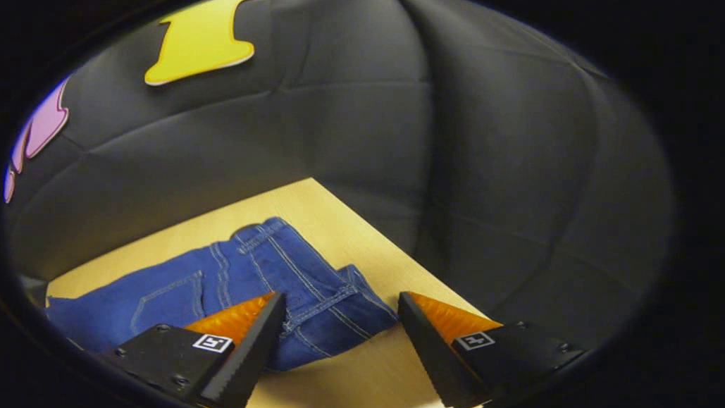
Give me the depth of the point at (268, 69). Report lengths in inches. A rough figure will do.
Approximately 8 inches.
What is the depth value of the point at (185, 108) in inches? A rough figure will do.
Approximately 7 inches.
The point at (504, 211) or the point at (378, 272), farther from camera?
The point at (504, 211).
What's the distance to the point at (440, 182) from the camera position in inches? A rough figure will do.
Approximately 18 inches.
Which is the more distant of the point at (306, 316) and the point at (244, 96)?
The point at (244, 96).
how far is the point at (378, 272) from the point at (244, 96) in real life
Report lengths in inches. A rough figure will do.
Approximately 11 inches.
